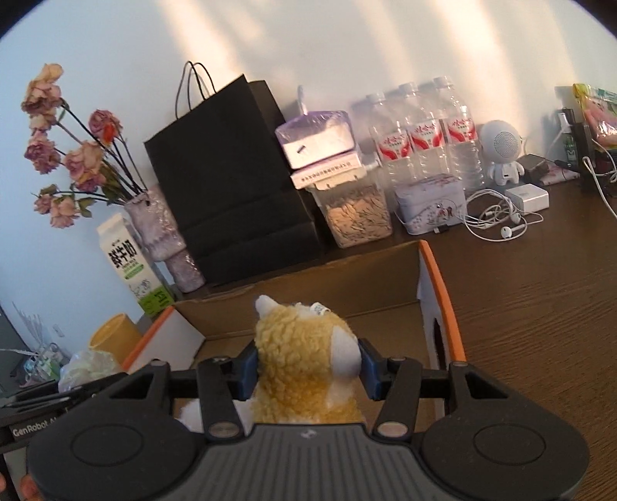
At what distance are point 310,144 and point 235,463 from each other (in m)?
0.395

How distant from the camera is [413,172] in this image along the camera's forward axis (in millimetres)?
447

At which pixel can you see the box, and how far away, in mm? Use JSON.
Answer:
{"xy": [347, 281], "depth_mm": 289}

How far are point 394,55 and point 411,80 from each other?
5.6 centimetres

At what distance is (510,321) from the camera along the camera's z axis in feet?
0.697

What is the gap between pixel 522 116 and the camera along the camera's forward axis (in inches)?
14.83

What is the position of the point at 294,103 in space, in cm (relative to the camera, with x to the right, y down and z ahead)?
(-2.8, -32.3, 46.0)

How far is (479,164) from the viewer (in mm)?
417

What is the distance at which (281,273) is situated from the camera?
49.2 centimetres

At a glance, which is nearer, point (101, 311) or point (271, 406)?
point (271, 406)

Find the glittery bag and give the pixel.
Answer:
[91, 366]

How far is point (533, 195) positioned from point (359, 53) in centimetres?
37.7

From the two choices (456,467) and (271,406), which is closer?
(456,467)

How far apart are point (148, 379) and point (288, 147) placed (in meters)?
0.372

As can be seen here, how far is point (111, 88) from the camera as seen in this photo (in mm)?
461

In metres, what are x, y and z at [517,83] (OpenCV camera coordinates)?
(0.400, -0.376, 0.343)

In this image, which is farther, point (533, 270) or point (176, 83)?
point (176, 83)

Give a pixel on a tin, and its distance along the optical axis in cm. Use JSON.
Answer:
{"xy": [430, 202], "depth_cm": 38.7}

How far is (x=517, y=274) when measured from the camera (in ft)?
0.830

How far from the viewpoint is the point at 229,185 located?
45.2 cm
